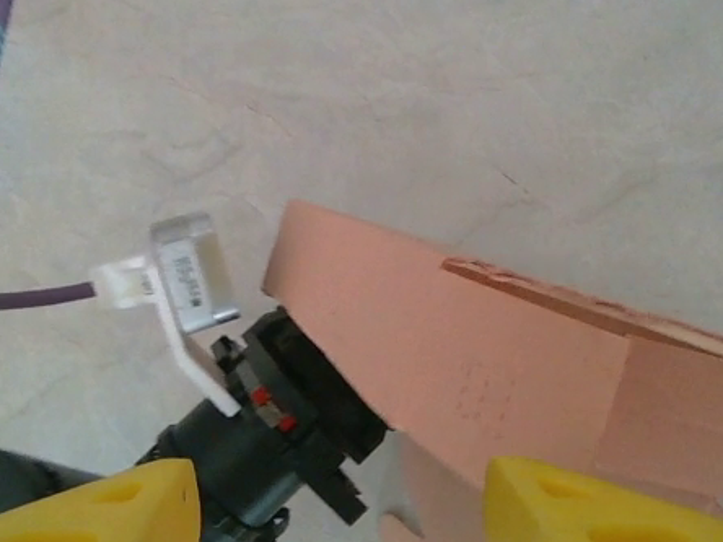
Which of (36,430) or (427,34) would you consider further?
(36,430)

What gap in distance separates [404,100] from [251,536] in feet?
0.827

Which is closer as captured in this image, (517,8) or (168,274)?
(168,274)

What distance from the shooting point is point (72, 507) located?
7.5cm

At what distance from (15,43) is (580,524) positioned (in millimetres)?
676

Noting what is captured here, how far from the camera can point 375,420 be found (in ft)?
0.895

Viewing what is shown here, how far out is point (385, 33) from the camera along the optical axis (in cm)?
39.4

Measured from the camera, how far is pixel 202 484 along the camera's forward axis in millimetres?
249

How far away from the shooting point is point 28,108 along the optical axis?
563 mm

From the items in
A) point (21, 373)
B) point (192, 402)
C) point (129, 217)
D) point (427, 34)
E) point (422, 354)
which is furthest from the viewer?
point (21, 373)

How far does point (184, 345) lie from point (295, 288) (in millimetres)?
48

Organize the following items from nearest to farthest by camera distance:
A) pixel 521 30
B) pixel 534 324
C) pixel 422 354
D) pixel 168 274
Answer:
pixel 534 324 → pixel 422 354 → pixel 168 274 → pixel 521 30

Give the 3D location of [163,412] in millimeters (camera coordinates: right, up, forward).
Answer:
(-136, -97, 436)

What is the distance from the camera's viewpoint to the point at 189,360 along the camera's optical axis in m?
0.237

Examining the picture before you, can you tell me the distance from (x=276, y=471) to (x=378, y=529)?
0.122m

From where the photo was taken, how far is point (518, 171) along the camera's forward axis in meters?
0.343

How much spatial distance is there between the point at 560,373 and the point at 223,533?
187mm

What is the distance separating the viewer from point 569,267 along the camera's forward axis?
0.325 m

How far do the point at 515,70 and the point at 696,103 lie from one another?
0.092m

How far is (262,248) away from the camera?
415 millimetres

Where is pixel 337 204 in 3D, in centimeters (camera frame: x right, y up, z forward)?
(-1.5, 4.1, 39.3)

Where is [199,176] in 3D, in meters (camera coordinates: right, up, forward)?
(-0.116, 0.068, 0.451)
